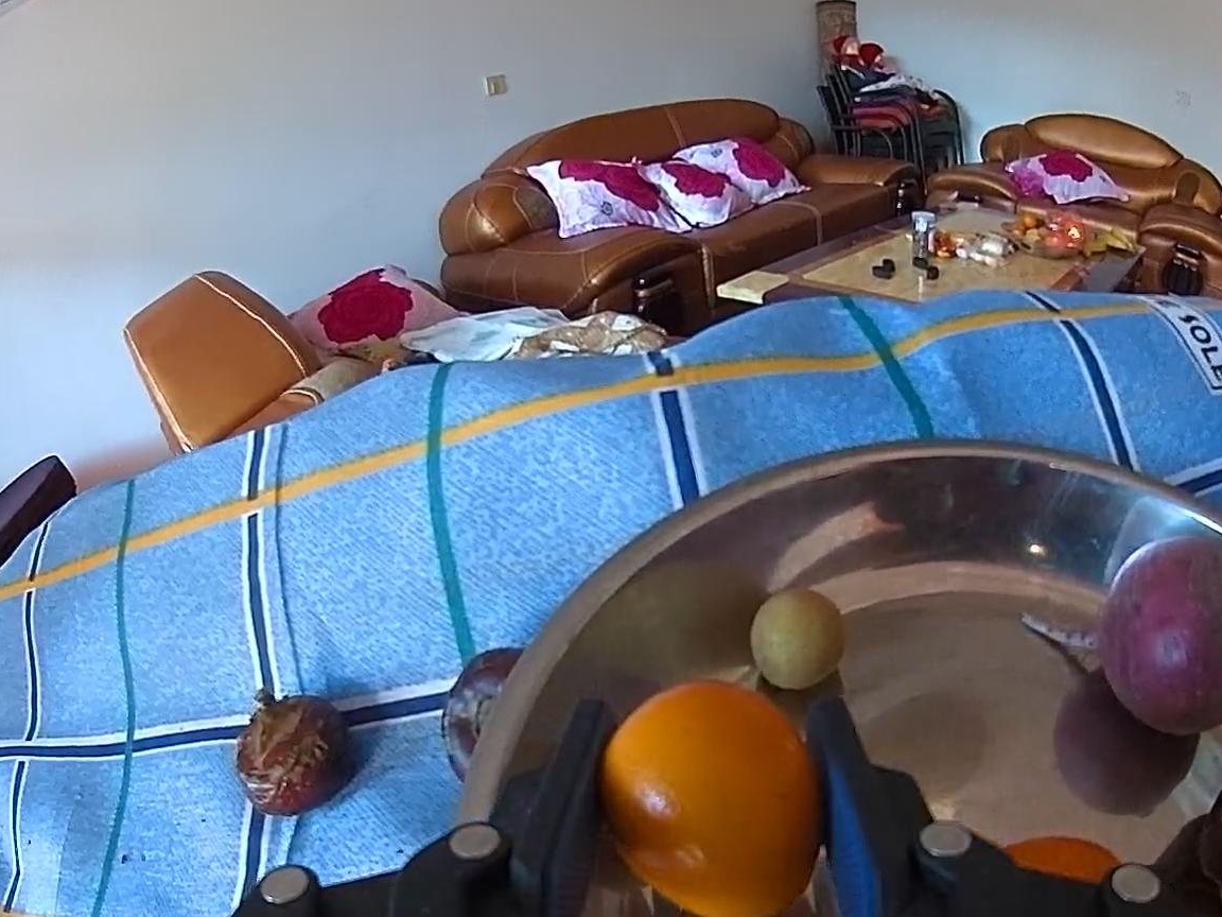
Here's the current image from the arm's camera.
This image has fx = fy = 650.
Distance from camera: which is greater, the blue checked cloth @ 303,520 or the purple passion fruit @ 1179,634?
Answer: blue checked cloth
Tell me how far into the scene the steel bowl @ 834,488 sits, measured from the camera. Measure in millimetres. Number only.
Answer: 189
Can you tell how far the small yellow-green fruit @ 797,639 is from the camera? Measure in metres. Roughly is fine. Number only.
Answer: 0.17
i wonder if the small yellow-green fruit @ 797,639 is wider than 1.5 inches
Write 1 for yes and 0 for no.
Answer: 0
